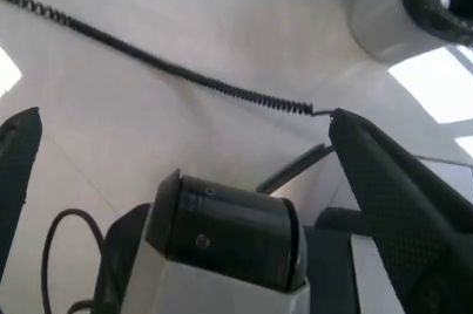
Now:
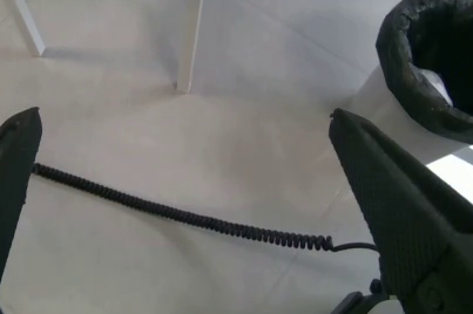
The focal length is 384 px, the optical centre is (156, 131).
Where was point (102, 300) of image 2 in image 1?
[120, 136]
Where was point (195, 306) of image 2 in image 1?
[193, 148]
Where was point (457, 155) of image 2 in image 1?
[443, 50]
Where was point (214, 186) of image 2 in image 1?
[223, 55]
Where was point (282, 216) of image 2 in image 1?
[277, 86]
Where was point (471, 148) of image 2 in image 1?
[452, 45]
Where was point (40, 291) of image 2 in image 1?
[69, 124]
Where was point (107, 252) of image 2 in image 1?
[126, 100]
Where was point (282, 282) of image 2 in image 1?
[265, 138]
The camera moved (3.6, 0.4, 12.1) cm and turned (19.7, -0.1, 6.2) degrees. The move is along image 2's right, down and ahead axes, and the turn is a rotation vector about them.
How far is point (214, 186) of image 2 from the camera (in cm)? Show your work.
Match in image 1: (223, 55)
Lens distortion: small
Corrected for the turn = (223, 55) rotated by (-19.7, 0.1, -6.2) degrees = (222, 181)
Disparity in x = 222 - 214 = 8 px, too small to triangulate
Depth ~ 79.2 cm
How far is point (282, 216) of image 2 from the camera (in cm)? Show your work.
Match in image 1: (277, 86)
Lens distortion: small
Corrected for the turn = (277, 86) rotated by (-19.7, 0.1, -6.2) degrees = (281, 206)
Disparity in y = 206 - 216 = -10 px
Pixels from centre = 206 - 131 = 75 px
Depth = (focal length * move down - pixels from centre * move ahead) / disparity = (384 * 0.4 - 75 * 12.1) / (-10) = (153.6 - 907.5) / (-10) = -753.9 / (-10) = 75.4 cm
